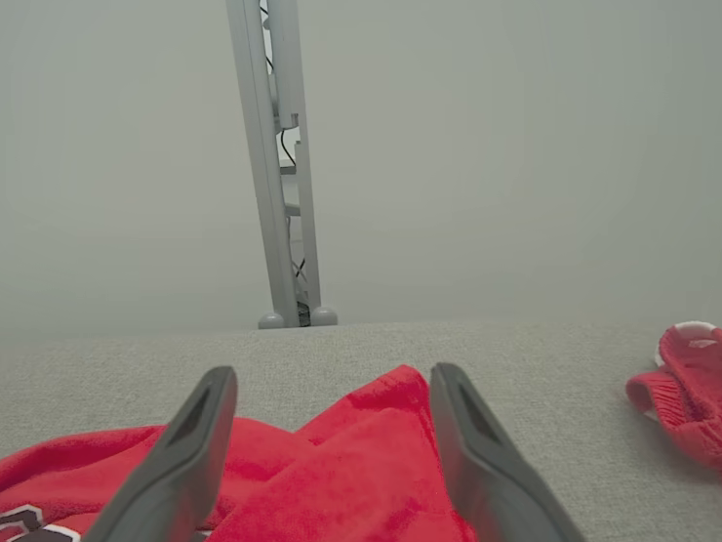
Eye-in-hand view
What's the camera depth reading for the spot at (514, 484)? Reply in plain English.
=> Looks like 7.5 centimeters.
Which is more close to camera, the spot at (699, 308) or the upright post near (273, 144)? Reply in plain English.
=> That would be the upright post near (273, 144).
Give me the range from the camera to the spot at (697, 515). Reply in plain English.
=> It's about 19.3 centimeters away.
